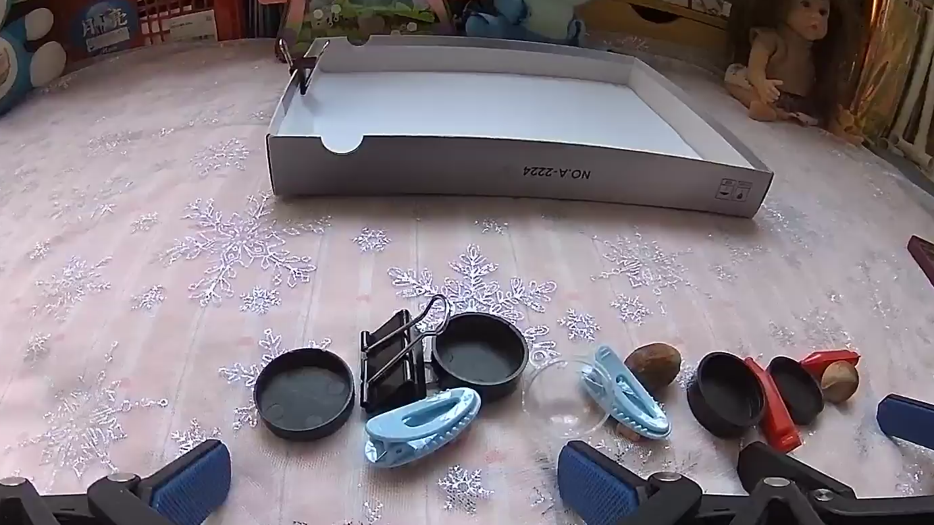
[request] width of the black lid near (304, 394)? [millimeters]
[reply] 34 millimeters
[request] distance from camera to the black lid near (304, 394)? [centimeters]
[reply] 16.8 centimeters
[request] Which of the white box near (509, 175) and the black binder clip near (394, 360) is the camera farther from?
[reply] The white box
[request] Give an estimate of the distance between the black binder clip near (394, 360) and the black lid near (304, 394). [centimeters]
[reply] 3.3 centimeters
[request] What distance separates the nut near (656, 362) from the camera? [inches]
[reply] 6.5 inches
